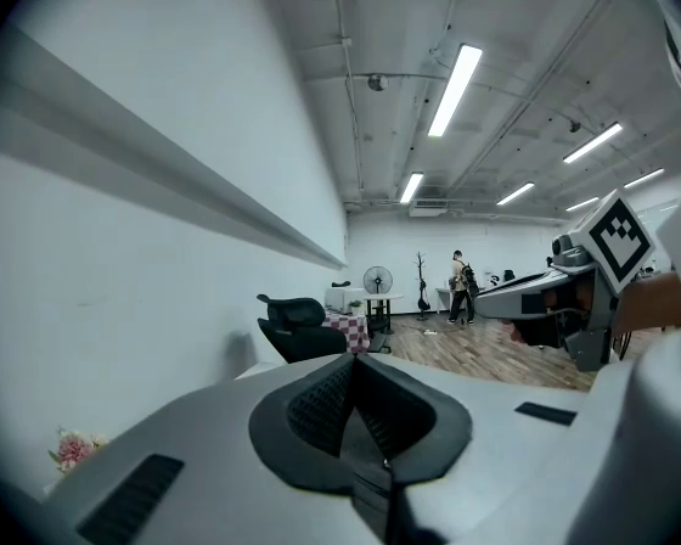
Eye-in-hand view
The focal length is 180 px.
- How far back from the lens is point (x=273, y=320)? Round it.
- 77cm.
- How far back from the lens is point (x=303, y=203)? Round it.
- 149cm.
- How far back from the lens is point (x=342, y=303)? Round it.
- 197cm.
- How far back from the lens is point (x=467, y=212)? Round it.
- 438cm.
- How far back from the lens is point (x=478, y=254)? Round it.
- 450cm.
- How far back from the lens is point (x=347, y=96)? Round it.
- 159cm.
